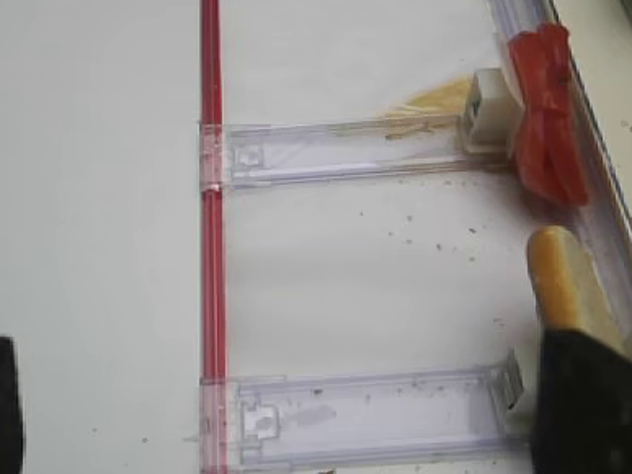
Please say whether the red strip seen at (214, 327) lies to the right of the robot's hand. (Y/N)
N
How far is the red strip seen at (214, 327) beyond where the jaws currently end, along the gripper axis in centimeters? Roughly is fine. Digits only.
21
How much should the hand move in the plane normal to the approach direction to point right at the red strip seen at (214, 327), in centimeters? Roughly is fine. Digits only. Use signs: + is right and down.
[-2, 11]
